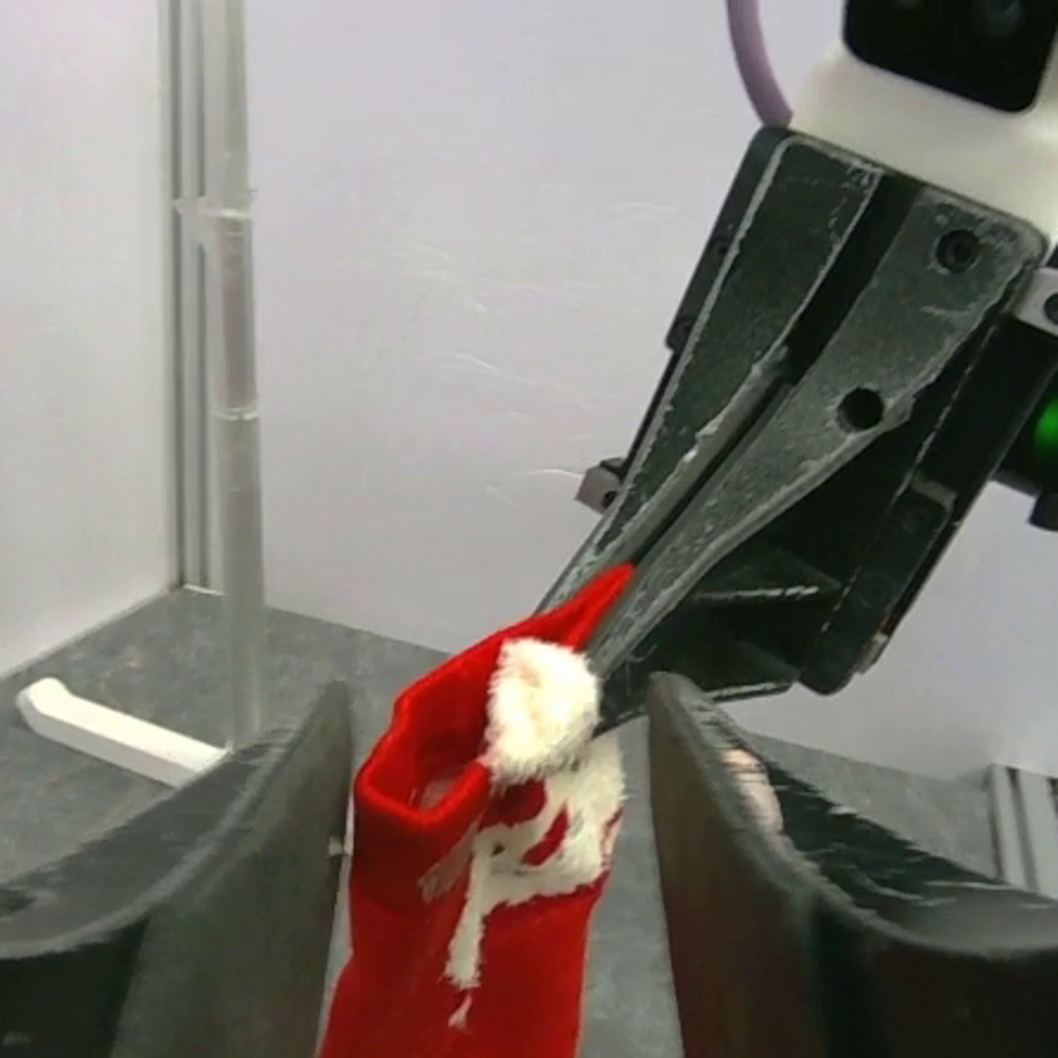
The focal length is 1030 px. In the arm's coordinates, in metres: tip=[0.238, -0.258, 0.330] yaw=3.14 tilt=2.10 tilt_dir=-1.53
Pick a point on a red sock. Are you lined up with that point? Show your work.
Red sock: at (492, 776)
Spot straight below the gripper: (498, 700)
Offset right in the picture ≈ 0.000 m
Offset up in the picture ≈ -0.014 m
Picture right, in the arm's axes = (cos(yaw), sin(yaw)) = (cos(3.14), sin(3.14)) = (-1.000, 0.002)
Picture up, in the arm's axes = (-sin(yaw), cos(yaw)) = (-0.002, -1.000)
Move = offset right * picture right + offset up * picture up = 0.000 * (-1.000, 0.002) + (-0.014) * (-0.002, -1.000) = (0.000, 0.014) m
Goal = tip + move = (0.238, -0.258) + (0.000, 0.014) = (0.238, -0.244) m
Distance to move = sqrt(0.000^2 + 0.014^2) = 0.014 m
Lined up (within 0.02 m)? 0.014 < 0.02, so yes
